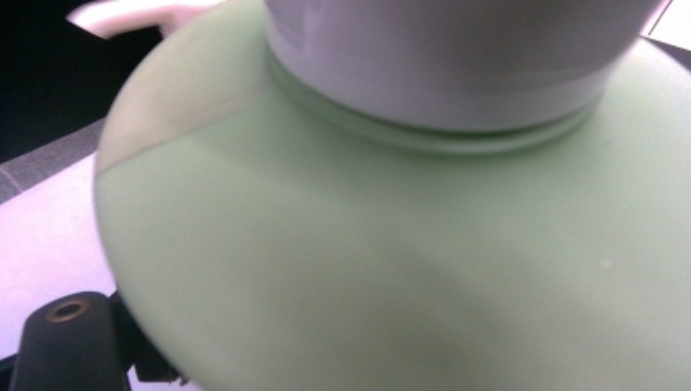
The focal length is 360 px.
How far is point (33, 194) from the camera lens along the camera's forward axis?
0.357 meters

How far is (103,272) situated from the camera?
1.011 feet

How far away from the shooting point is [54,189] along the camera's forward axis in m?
0.362

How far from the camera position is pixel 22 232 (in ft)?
1.080

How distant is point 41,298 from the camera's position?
29.2 cm

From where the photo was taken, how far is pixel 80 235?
1.085 ft
